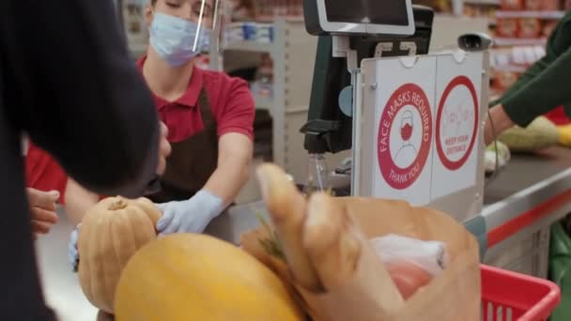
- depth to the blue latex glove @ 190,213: 6.9 feet
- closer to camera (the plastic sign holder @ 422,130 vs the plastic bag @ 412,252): the plastic bag
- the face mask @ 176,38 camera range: 8.2 feet
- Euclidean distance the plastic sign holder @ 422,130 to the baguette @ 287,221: 3.0 feet
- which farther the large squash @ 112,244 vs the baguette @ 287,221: the large squash
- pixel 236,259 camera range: 5.0 feet
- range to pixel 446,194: 7.8 feet
